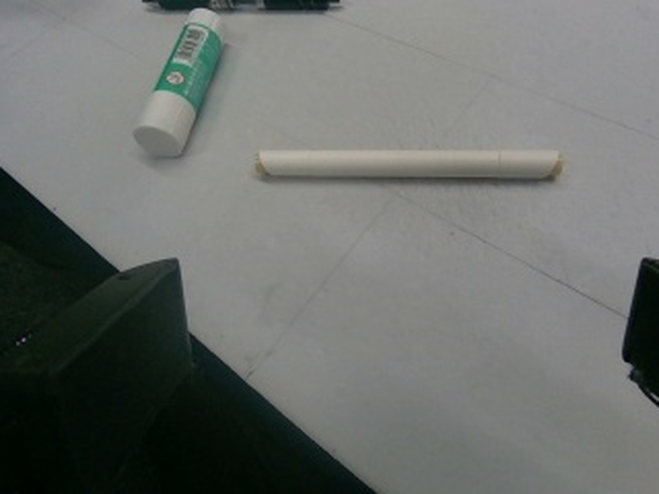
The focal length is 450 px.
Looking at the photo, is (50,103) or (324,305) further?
(50,103)

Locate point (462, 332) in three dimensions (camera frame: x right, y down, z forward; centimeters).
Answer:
(5.4, 3.5, 17.8)

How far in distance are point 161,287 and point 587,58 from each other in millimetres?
251

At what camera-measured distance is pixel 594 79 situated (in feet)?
0.74

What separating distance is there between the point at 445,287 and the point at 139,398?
0.14 m

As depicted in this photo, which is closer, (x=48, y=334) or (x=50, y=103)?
(x=48, y=334)

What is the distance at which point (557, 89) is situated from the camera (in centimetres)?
22.6

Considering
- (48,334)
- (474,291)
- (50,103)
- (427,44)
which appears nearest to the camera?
(48,334)

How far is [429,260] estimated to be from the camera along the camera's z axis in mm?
196

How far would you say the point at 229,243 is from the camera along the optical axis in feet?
0.73

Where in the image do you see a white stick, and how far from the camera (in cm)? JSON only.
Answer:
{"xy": [408, 163], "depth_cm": 21.1}

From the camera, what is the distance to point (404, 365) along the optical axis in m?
0.18

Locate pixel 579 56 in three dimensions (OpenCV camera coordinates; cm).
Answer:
(13.7, -10.4, 23.3)

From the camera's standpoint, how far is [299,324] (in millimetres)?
195

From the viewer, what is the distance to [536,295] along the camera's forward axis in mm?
178

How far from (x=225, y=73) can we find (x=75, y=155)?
0.333 feet

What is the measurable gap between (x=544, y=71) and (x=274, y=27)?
171 mm

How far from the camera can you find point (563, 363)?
164 mm
